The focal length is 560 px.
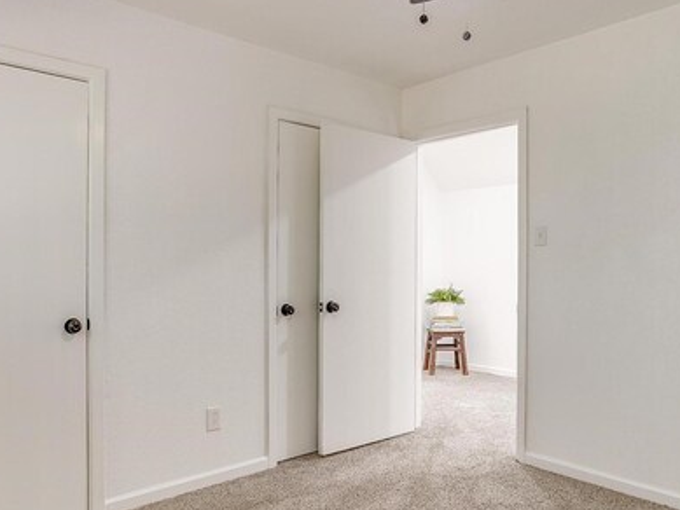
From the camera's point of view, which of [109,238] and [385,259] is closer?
[109,238]

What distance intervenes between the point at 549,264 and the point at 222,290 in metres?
1.79

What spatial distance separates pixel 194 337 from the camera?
2.87 meters

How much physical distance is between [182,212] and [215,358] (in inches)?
30.8

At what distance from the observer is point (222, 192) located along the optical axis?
9.80 feet

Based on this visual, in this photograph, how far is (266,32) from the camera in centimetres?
297

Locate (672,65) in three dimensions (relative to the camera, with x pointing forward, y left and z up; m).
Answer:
(2.67, -1.56, 0.89)

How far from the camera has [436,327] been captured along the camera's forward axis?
5744 millimetres

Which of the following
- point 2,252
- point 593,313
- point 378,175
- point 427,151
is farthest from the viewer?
point 427,151

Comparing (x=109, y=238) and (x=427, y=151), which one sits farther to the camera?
(x=427, y=151)

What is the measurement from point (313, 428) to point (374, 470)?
0.49 metres

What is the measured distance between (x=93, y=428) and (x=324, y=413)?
1.30 metres

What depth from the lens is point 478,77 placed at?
3487 mm

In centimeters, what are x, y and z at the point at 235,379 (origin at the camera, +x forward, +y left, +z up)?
(303, 57, -68)

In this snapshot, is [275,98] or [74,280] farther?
[275,98]

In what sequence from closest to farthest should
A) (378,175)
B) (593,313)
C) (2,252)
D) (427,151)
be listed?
1. (2,252)
2. (593,313)
3. (378,175)
4. (427,151)

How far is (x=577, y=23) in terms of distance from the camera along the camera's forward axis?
112 inches

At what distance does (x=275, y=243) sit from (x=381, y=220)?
31.3 inches

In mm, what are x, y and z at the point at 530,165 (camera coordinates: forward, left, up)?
(3221, -1084, 510)

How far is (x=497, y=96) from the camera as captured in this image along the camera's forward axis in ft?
11.1

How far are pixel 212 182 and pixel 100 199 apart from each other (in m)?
0.59

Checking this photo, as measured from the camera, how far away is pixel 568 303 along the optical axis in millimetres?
3030

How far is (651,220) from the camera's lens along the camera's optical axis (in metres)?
2.73
